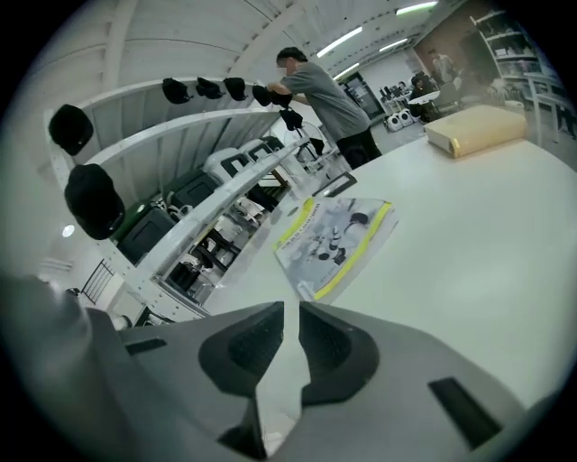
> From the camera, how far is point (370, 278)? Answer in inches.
5.9 in
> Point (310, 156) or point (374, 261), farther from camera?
point (310, 156)
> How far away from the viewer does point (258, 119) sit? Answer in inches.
39.8 in
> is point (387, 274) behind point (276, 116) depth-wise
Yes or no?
no
